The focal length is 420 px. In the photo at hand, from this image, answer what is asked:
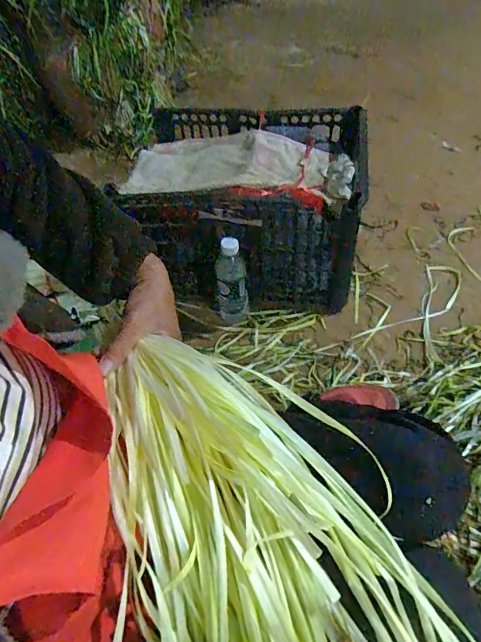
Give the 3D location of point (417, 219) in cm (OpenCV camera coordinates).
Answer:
(44.2, -25.3, 103.8)

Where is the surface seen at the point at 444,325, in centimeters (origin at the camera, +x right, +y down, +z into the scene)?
(42.5, 0.9, 86.4)

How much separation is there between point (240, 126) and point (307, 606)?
883 mm

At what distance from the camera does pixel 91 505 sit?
274mm

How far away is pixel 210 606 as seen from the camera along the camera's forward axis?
280 millimetres

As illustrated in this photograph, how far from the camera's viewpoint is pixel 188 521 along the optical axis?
1.015 ft

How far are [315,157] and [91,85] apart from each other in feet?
2.794

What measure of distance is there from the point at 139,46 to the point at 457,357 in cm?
126.5

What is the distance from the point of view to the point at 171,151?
928 millimetres

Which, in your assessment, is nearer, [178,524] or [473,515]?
[178,524]

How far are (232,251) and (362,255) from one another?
41.6cm

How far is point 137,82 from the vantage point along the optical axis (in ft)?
4.315

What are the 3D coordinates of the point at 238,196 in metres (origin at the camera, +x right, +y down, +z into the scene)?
(-0.004, -0.226, 0.756)

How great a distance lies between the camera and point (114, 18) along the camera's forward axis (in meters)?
1.191

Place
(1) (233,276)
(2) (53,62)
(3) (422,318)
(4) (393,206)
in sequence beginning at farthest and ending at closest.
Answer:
(2) (53,62), (4) (393,206), (3) (422,318), (1) (233,276)

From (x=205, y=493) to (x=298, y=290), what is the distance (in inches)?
24.67

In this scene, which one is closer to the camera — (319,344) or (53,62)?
(319,344)

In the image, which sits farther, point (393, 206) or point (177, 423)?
point (393, 206)

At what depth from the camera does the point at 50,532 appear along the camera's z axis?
0.251m

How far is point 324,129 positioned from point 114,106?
2.568 ft

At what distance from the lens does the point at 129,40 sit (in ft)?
4.105

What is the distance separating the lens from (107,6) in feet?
3.821

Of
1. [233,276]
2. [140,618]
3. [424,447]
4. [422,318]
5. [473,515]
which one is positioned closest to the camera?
[140,618]
